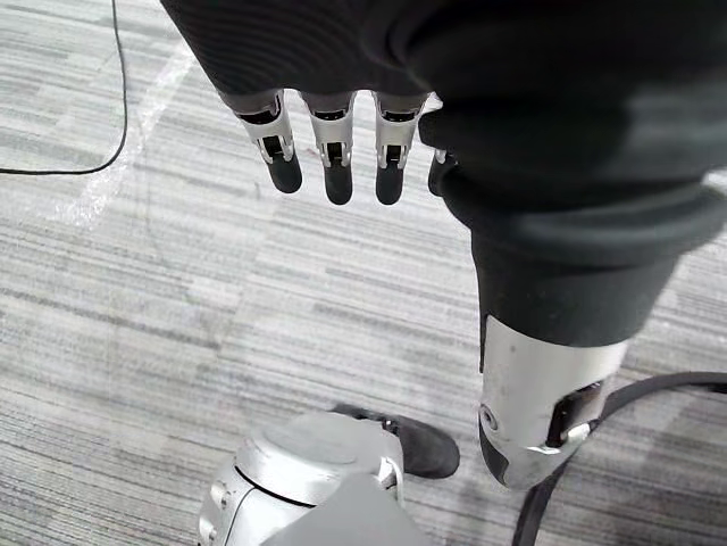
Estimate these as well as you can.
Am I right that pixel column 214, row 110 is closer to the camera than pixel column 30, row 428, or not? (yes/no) no
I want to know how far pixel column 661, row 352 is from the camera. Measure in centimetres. 54.1 cm
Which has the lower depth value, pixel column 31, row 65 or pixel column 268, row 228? pixel column 268, row 228
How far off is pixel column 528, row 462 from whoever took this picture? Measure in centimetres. 11.5 cm
